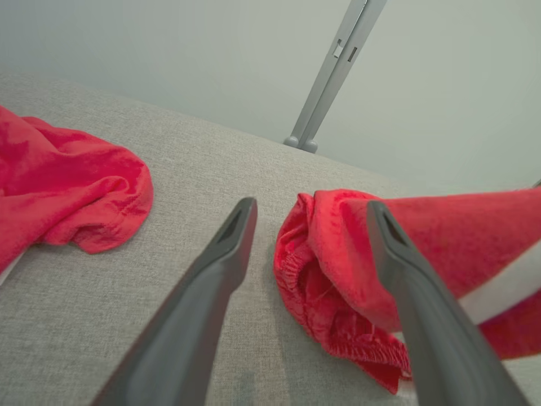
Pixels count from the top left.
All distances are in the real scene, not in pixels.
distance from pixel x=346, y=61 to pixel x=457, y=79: 11.9 in.
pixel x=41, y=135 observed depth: 7.7 in.
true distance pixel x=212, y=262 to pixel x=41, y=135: 7.4 in.
